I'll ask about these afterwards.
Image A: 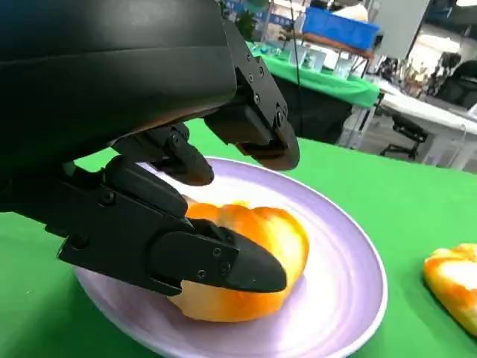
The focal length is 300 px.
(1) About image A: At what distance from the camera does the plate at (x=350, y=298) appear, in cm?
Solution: 17.7 centimetres
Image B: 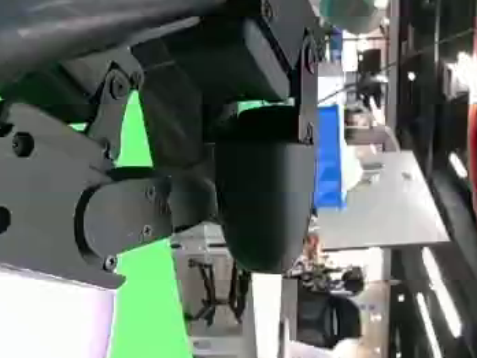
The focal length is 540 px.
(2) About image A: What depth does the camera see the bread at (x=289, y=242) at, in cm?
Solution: 15.7 centimetres
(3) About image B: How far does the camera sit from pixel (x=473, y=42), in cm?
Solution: 592.2 centimetres
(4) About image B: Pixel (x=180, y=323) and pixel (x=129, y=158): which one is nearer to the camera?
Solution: Pixel (x=129, y=158)
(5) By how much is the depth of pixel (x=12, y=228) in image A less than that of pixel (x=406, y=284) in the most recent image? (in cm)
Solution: 585.6 centimetres
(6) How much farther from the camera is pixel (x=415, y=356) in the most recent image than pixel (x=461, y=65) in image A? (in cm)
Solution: 318.3 centimetres
